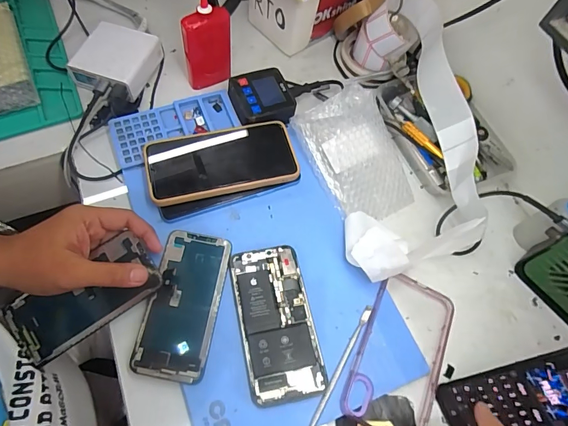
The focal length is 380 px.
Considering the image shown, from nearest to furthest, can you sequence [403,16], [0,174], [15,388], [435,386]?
1. [15,388]
2. [435,386]
3. [0,174]
4. [403,16]

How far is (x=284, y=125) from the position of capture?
0.458 metres

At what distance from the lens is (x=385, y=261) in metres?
0.381

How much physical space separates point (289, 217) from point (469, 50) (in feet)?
1.015

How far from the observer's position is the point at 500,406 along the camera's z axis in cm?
35.3

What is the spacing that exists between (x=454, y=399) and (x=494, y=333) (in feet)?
0.306

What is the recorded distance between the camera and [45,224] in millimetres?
343

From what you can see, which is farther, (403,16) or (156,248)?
(403,16)

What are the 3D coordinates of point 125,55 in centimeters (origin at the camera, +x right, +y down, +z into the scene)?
(-20.0, -19.9, 46.0)

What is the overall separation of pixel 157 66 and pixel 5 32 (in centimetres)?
21.5

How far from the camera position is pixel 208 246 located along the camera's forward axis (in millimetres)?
406

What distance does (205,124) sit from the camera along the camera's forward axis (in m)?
0.463

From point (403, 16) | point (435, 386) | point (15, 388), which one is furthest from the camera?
point (403, 16)

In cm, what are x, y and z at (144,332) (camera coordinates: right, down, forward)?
(-13.2, 11.2, 36.2)

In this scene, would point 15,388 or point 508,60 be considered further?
point 508,60

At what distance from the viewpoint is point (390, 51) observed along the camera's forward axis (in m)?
0.495

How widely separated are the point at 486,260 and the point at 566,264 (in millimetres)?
71

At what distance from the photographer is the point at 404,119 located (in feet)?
1.603

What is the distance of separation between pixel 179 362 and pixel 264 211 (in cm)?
17.6

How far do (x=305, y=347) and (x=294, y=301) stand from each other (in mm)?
44

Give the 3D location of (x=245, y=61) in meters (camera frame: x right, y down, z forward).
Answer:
(-0.056, -0.221, 0.544)

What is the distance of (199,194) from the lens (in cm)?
40.8
